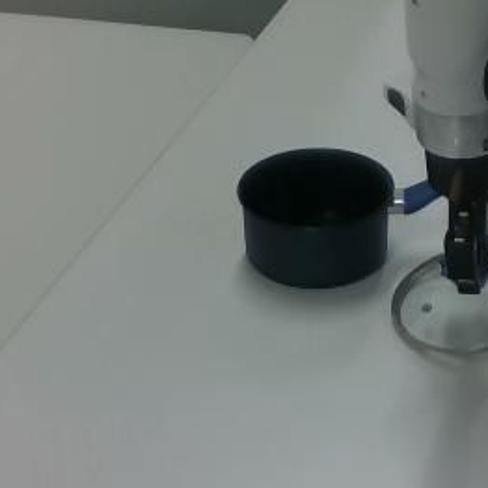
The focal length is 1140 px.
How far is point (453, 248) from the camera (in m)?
1.02
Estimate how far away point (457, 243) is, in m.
1.02
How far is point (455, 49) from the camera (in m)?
0.90
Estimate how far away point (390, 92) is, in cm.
103.0
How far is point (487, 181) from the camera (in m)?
1.00
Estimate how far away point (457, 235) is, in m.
1.02
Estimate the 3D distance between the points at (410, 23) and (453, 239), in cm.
20.8
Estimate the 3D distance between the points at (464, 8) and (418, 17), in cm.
3.9
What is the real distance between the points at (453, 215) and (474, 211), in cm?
1.9
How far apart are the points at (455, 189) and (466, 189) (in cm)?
1.0
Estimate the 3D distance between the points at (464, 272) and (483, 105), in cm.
18.0
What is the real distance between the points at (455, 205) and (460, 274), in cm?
7.0
